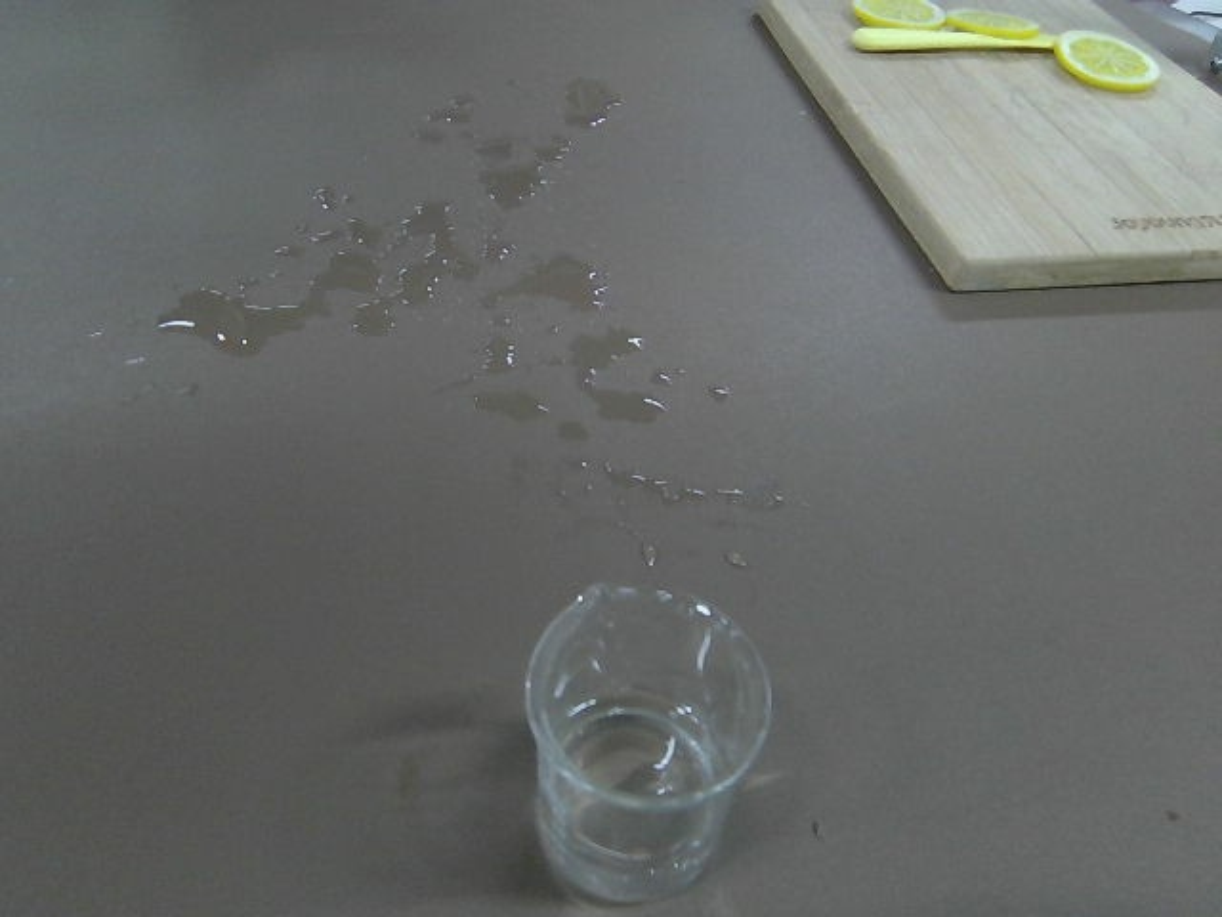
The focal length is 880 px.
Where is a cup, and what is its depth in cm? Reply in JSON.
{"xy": [646, 686], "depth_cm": 24.8}
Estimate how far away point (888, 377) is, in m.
0.35
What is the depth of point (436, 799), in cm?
22.3
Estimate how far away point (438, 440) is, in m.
0.31
